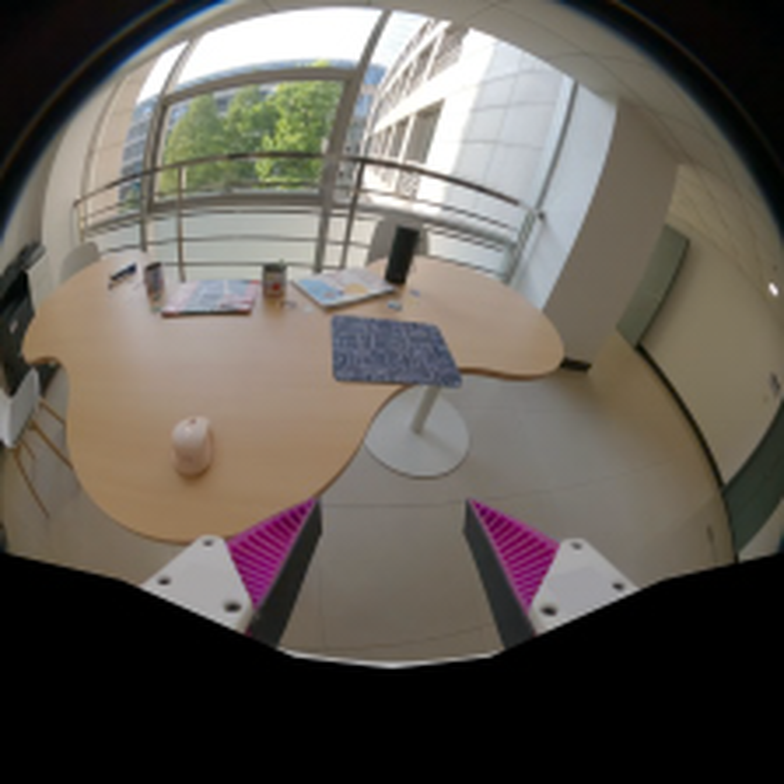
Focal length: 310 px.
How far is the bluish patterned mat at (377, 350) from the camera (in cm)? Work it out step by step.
Real size ≈ 30.3 cm
Endpoints: (332, 348), (451, 354)
Size in the image = √((451 − 332)² + (354 − 348)²) = 119 px
Depth = focal length × real size ÷ size in the image = 310 × 30.3 ÷ 119 = 78.9 cm
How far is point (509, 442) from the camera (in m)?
1.675
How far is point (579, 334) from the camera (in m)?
2.233
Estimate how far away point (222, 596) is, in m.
0.061
